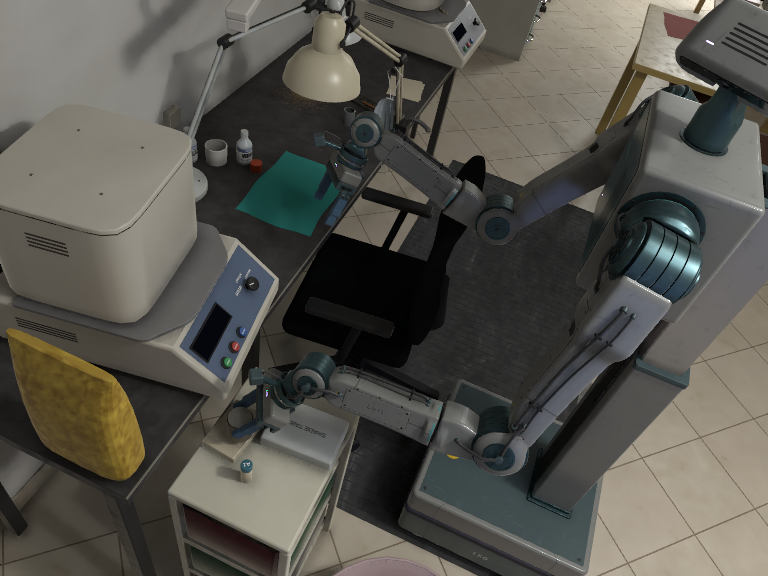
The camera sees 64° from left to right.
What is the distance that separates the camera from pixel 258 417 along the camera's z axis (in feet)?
3.82

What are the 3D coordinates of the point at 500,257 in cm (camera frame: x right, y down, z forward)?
(53.3, -13.9, 282.4)

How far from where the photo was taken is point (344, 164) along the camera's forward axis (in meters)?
1.37

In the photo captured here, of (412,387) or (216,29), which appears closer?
(216,29)

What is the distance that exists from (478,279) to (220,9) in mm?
1503

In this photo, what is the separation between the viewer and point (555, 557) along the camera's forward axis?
165.5 cm

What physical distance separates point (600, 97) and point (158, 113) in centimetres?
324.0

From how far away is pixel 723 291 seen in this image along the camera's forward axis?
111.0cm

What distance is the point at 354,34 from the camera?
1.55 meters

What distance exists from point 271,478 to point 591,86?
373.5 cm

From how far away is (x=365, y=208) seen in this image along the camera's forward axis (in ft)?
9.52

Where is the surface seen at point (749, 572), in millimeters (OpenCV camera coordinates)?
(1182, 920, 1998)

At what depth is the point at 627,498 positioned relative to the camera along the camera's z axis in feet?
6.91

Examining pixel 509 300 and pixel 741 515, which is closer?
pixel 741 515

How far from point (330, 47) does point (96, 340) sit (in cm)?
75.5

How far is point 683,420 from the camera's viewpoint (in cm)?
237.1

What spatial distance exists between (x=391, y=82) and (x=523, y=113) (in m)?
1.80

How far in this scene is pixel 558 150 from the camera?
11.579ft

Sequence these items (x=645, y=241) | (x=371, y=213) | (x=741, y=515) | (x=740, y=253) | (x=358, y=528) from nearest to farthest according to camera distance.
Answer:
(x=645, y=241) < (x=740, y=253) < (x=358, y=528) < (x=741, y=515) < (x=371, y=213)

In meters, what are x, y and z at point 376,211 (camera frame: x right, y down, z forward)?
(-0.035, -0.359, 2.901)

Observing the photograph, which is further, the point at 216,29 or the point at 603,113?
the point at 603,113

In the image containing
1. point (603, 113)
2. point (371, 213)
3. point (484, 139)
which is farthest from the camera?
point (603, 113)

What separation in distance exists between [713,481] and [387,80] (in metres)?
1.84
